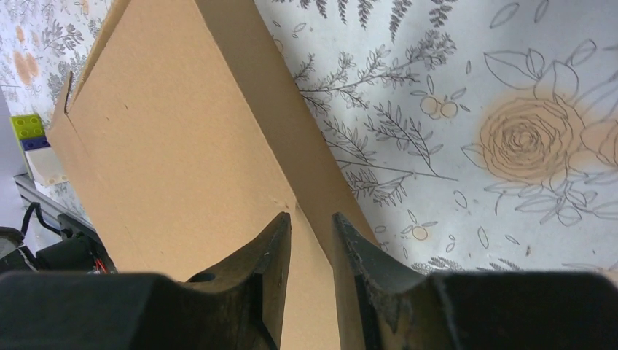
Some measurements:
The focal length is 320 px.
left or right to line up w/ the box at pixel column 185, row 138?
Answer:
left
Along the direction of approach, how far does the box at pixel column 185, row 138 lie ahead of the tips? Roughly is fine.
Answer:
6 centimetres
